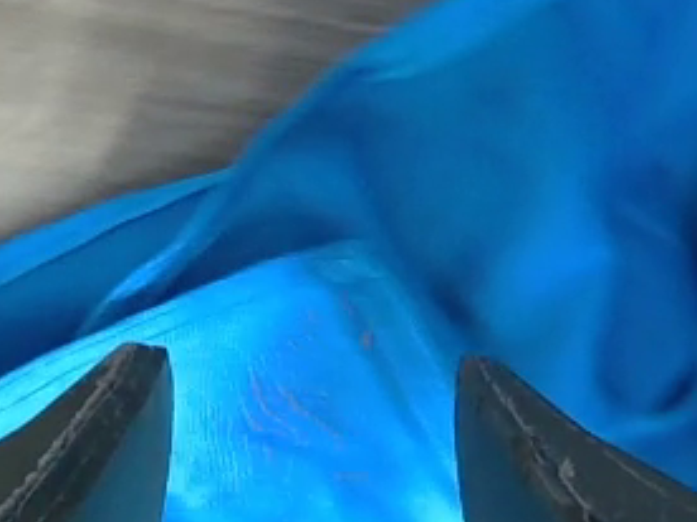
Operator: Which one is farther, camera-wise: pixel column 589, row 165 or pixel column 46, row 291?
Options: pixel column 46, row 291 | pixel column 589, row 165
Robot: pixel column 46, row 291
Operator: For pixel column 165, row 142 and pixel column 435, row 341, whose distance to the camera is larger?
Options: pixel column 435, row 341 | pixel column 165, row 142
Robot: pixel column 165, row 142
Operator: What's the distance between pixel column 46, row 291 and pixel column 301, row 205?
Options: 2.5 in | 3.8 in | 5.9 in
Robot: 2.5 in
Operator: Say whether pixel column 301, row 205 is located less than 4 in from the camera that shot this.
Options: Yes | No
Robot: No
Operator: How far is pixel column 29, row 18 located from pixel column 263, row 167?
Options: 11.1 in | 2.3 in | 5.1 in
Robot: 2.3 in
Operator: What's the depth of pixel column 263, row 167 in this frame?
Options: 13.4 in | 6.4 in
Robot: 6.4 in
